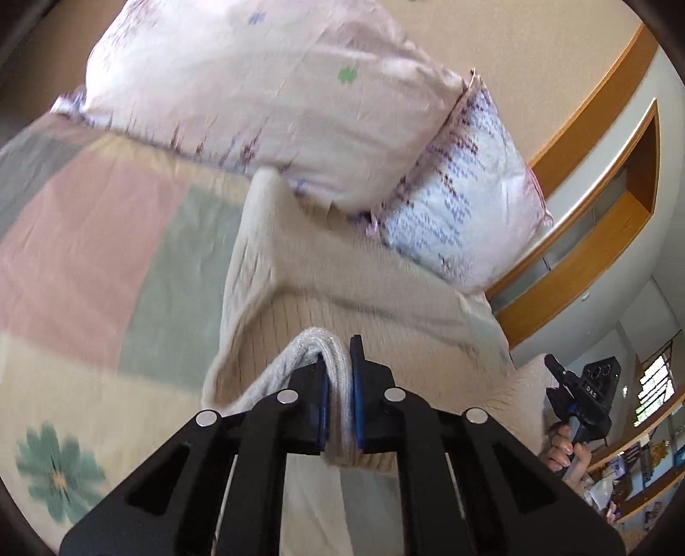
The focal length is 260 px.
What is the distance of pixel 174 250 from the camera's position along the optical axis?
7.79 inches

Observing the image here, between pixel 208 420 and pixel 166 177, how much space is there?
0.919ft

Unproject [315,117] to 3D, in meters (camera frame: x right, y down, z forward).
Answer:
(-0.034, -0.212, 0.299)

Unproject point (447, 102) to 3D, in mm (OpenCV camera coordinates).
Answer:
(181, -304, 351)

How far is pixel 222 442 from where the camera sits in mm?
61

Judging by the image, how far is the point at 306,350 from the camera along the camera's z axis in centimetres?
10.8

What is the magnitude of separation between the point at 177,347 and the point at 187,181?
197mm

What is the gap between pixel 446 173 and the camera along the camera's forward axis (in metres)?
0.453

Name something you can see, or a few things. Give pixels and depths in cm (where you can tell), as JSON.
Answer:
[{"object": "sweater", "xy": [343, 308], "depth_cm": 30.1}, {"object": "pillows", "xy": [266, 86], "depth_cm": 24.7}, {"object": "bed", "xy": [107, 240]}]

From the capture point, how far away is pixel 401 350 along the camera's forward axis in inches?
12.80

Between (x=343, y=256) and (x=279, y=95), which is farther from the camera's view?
(x=343, y=256)

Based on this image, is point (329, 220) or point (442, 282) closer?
point (329, 220)

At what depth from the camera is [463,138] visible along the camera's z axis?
43.0cm

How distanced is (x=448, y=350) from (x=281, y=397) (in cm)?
40.0

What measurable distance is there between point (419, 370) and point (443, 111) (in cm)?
41.1

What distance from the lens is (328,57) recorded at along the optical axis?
240 millimetres

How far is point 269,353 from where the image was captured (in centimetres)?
20.6

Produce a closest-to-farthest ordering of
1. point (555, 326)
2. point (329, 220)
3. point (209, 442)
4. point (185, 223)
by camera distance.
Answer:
1. point (209, 442)
2. point (185, 223)
3. point (329, 220)
4. point (555, 326)
